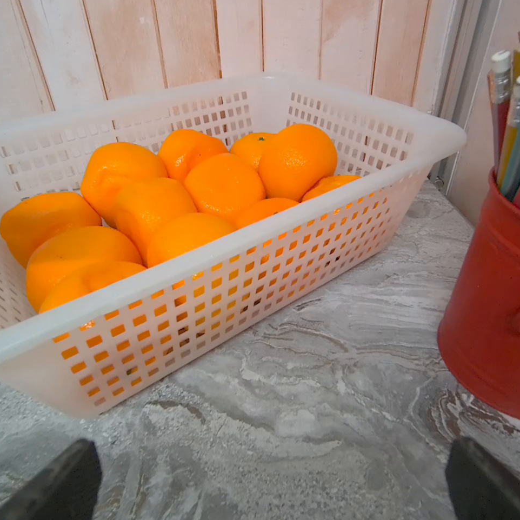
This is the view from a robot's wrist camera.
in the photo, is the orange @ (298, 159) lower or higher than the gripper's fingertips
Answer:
Higher.
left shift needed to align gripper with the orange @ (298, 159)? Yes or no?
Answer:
No.
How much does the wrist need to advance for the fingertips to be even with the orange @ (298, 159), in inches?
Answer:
10.1 inches.
